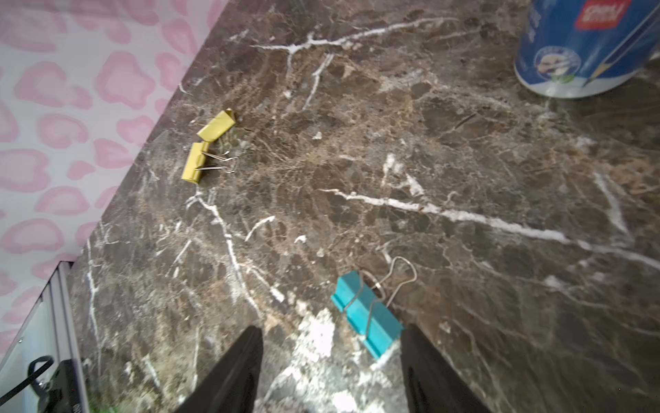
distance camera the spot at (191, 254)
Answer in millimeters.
I'd say 283 mm.
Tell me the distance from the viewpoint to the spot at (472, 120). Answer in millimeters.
That's 176 mm.
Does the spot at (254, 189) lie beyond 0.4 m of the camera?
No
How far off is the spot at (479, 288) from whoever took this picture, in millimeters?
The camera is 146 mm from the spot at (479, 288).
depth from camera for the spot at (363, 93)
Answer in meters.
Around 0.232 m.
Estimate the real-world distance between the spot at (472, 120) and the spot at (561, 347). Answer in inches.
The distance is about 5.6 in.
